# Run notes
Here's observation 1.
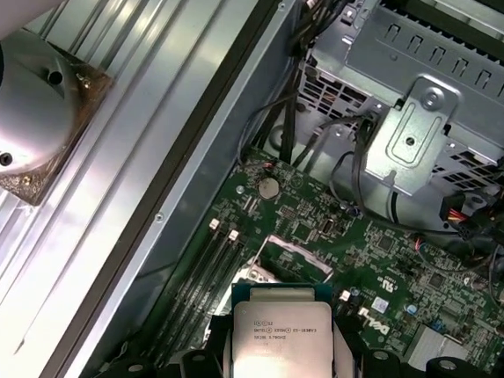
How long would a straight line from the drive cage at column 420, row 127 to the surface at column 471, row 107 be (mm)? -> 42
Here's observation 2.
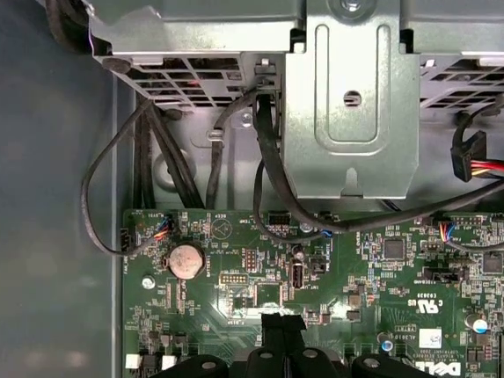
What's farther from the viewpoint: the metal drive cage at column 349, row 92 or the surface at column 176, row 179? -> surface at column 176, row 179
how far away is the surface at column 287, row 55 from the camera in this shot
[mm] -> 126
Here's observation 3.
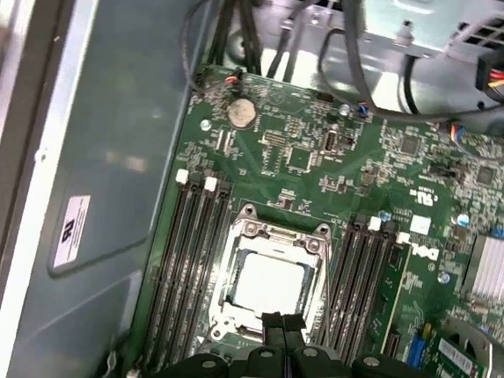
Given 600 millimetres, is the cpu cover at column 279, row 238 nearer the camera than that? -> yes
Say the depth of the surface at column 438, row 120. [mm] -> 239
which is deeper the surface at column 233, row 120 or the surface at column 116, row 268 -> surface at column 233, row 120
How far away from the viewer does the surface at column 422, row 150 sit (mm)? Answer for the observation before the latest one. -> 216
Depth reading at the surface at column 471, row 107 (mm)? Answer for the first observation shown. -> 253
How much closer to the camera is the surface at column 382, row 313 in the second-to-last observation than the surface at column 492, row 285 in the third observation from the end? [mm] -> 114
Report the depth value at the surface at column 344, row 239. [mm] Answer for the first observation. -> 330
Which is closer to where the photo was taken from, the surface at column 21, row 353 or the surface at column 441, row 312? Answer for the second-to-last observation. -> surface at column 21, row 353
